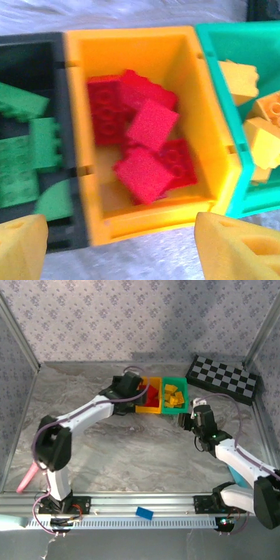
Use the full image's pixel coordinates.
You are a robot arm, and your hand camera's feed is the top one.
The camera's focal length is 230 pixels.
<question>Check whether the end effector's approach axis comes within 0.96 inches of the black bin near column 60, row 87. Write 1 for yes and 0 for no.</question>
<answer>0</answer>
<question>camera view, up or down, to get the fingers pointed at the yellow bin near column 132, row 41
Reply in plain English.</question>
<answer>In the wrist camera frame, the gripper points at the yellow bin near column 132, row 41 by going up.</answer>
<question>If we only count the gripper's forward direction, how far is the yellow bin near column 132, row 41 from the fingertips? Reply in plain English.</question>
<answer>Along the gripper's pointing direction, the yellow bin near column 132, row 41 lies ahead of the fingertips by 6.2 inches.</answer>
